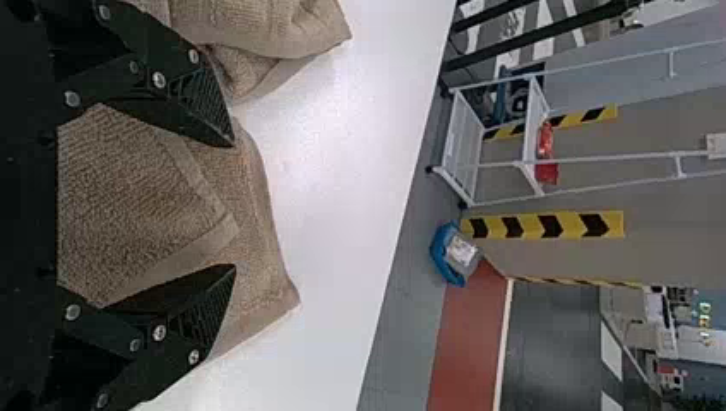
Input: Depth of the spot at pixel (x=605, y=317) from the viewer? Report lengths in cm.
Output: The range from the camera to the spot at pixel (x=605, y=317) is 550.9 cm.
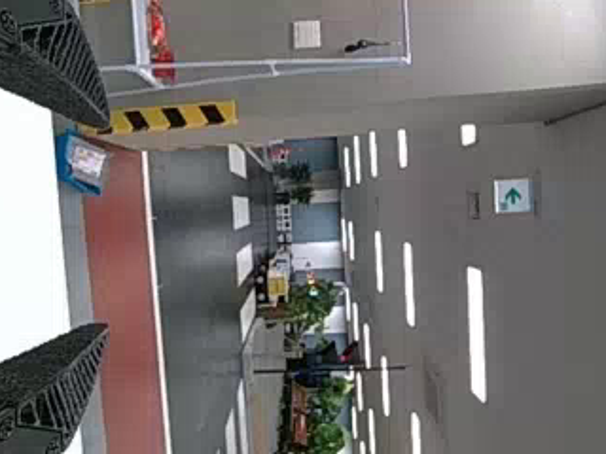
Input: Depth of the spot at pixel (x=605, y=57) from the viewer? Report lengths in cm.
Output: The range from the camera to the spot at pixel (x=605, y=57) is 191.5 cm.
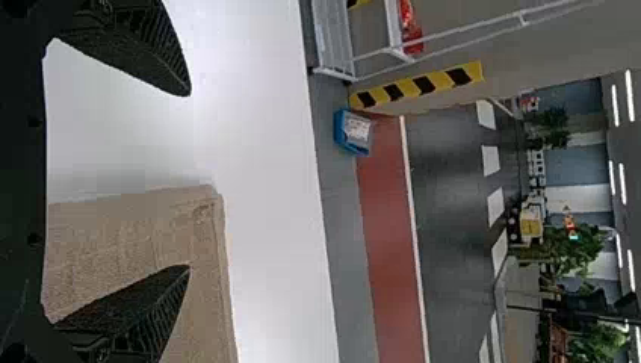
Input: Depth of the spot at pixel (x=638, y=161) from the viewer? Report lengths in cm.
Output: The range from the camera to the spot at pixel (x=638, y=161) is 789.9 cm.
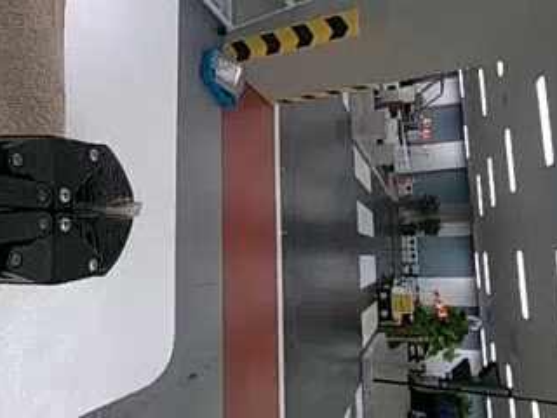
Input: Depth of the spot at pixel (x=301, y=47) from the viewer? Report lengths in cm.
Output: The range from the camera to the spot at pixel (x=301, y=47) is 210.6 cm.
